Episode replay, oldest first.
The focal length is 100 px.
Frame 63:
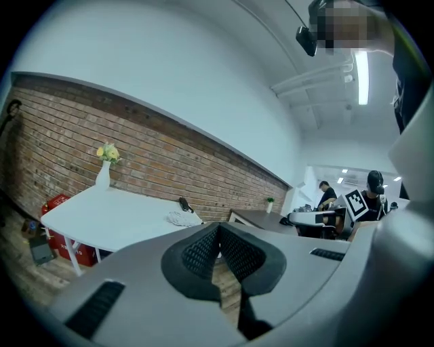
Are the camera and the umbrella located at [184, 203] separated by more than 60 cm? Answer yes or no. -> yes
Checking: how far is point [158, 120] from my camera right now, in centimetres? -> 71.9 cm
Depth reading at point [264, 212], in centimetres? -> 161.6 cm
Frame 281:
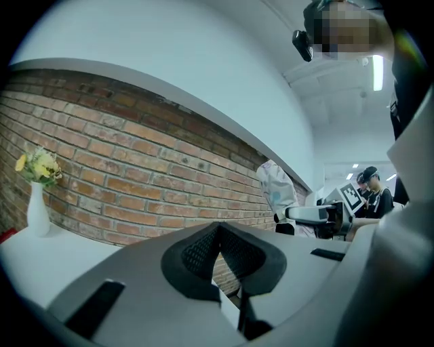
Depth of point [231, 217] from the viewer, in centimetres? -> 61.1 cm
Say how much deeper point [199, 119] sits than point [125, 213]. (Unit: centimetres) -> 17.5 cm
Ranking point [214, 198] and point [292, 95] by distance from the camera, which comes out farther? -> point [292, 95]
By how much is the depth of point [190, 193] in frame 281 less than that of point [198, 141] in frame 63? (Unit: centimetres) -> 46.8 cm
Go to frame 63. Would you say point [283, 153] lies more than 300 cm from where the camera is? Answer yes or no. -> no
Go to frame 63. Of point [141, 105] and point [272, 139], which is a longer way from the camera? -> point [272, 139]
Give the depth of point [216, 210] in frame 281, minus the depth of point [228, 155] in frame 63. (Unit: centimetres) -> -60.3 cm
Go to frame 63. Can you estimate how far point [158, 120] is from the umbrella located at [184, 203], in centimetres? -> 71.3 cm
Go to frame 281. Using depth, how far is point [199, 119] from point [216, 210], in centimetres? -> 49.4 cm
